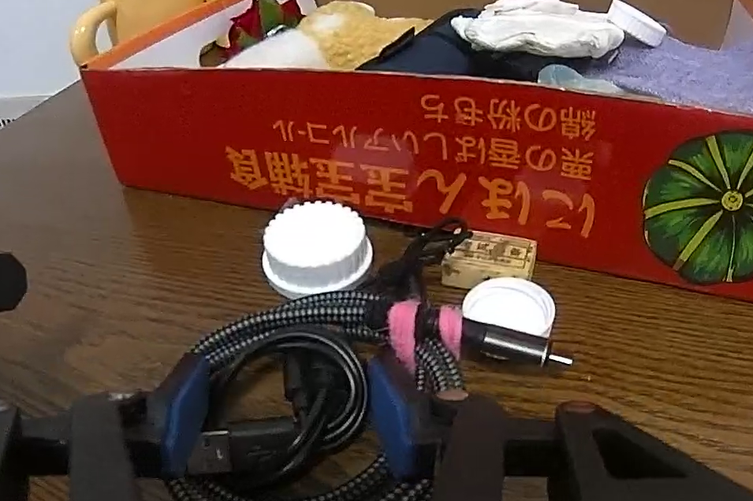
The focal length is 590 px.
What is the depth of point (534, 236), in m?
0.198
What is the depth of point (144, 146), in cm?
28.4
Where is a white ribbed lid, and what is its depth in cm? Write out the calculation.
Location: (317, 250)
Edge pixels: (262, 256), (369, 239)
Size in the image = sqrt((369 - 262)^2 + (256 - 239)^2) = 108 px
Physical size: about 3.9 cm
Depth = focal length * physical size / size in the image = 590 * 3.9 / 108 = 21.3 cm
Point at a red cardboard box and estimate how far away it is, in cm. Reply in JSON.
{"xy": [445, 168], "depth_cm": 20.2}
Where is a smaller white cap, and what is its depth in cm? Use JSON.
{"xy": [510, 306], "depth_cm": 17.6}
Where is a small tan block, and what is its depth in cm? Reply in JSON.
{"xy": [490, 258], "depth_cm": 19.4}
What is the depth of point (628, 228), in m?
0.176
